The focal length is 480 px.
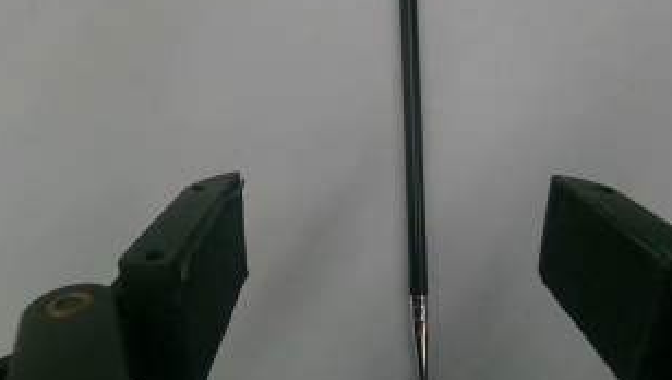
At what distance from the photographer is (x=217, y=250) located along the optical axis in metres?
0.086

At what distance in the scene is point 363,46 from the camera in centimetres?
16.6

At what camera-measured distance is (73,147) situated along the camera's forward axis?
0.551ft

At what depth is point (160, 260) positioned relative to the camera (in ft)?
0.228

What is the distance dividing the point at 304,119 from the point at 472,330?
93mm

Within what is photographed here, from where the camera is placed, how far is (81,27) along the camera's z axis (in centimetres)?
17.0

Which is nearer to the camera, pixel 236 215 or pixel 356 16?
pixel 236 215

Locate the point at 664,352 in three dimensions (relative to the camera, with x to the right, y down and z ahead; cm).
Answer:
(5.0, 2.5, 7.0)

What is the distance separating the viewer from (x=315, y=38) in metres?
0.167

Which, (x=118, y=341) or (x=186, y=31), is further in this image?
(x=186, y=31)

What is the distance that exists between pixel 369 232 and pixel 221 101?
0.069m

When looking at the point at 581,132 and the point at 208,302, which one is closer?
the point at 208,302

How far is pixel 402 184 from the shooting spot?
0.164m

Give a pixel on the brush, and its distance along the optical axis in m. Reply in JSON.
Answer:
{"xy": [415, 202], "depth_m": 0.160}

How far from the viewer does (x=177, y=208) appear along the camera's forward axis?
0.287 ft

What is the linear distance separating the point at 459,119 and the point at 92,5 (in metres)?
0.135

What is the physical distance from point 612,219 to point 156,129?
0.143 metres

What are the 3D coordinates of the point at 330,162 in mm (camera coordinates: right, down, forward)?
(-2, -9, 165)
